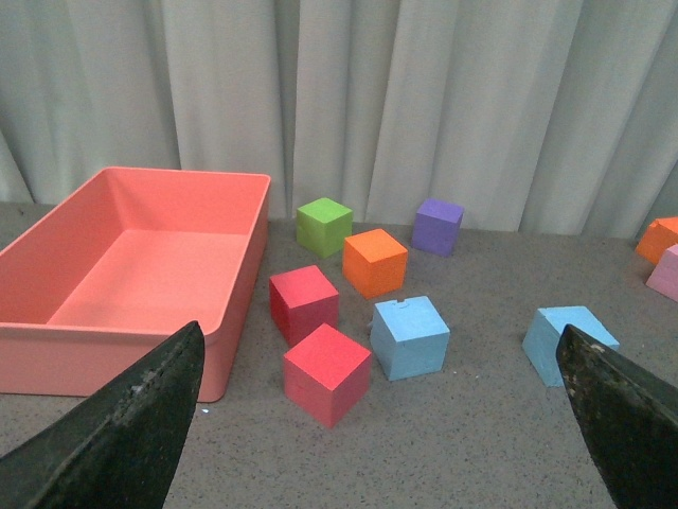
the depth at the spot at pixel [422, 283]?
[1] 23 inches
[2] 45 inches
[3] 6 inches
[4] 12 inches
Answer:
[1] 23 inches
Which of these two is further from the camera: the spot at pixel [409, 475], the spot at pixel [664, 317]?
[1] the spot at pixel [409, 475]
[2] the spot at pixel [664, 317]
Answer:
[2] the spot at pixel [664, 317]
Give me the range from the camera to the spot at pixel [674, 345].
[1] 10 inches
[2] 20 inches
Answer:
[2] 20 inches
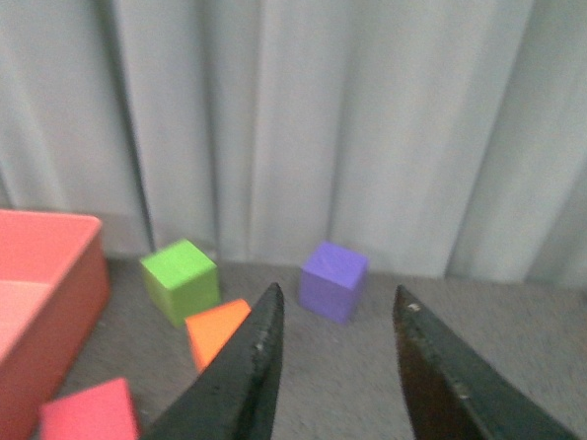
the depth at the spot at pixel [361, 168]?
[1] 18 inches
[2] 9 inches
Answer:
[1] 18 inches
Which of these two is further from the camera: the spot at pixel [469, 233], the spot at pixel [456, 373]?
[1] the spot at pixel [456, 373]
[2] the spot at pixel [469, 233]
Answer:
[2] the spot at pixel [469, 233]
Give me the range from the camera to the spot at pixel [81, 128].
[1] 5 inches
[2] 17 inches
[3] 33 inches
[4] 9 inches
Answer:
[2] 17 inches
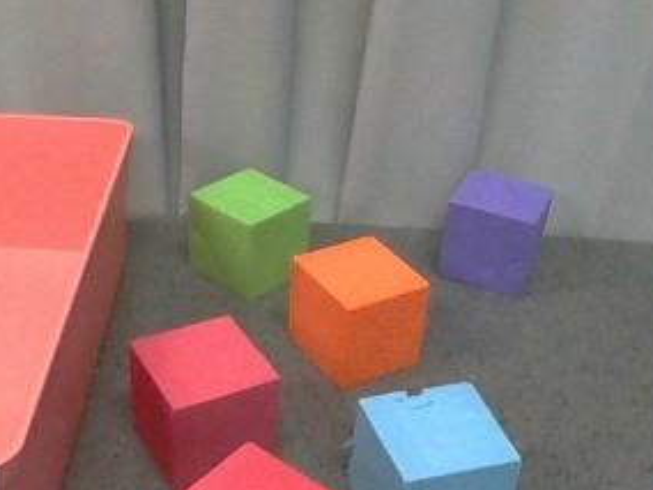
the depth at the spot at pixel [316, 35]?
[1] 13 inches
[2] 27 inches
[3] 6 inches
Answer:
[2] 27 inches
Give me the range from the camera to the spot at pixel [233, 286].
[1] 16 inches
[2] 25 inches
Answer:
[2] 25 inches
